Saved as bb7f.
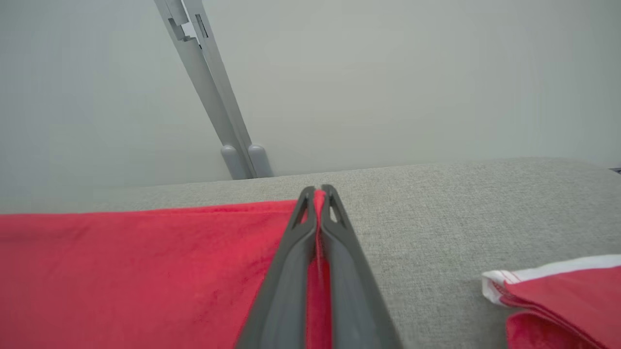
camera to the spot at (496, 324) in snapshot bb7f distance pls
0.139 metres.
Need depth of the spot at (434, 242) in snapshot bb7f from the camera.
0.185 metres.
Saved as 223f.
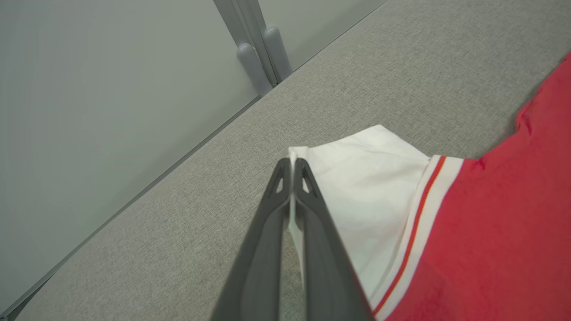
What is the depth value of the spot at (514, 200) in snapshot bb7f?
0.210 metres.
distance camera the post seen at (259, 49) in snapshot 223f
0.486 metres.
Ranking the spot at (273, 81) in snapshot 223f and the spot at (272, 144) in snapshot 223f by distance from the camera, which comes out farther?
The spot at (273, 81) in snapshot 223f.
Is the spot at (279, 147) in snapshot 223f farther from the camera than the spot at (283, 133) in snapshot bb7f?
No.
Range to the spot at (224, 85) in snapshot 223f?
0.499 metres.
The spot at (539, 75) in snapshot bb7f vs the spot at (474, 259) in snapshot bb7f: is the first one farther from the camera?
Yes.
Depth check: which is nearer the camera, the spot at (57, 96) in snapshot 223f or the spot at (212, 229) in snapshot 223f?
The spot at (212, 229) in snapshot 223f.
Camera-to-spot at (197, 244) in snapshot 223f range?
0.194 metres.
